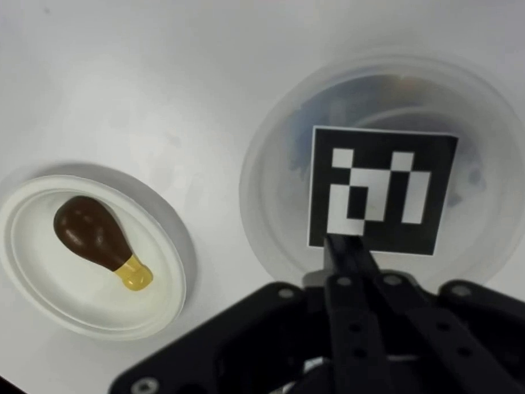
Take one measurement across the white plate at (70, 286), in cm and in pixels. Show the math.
True span ≈ 14.8 cm
Edge pixels: (13, 192), (167, 324)
Span in the image = √((167 − 13)² + (324 − 192)²) = 203 px
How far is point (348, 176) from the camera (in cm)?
17.6
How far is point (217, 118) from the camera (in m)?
0.260
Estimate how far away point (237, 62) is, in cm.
24.1
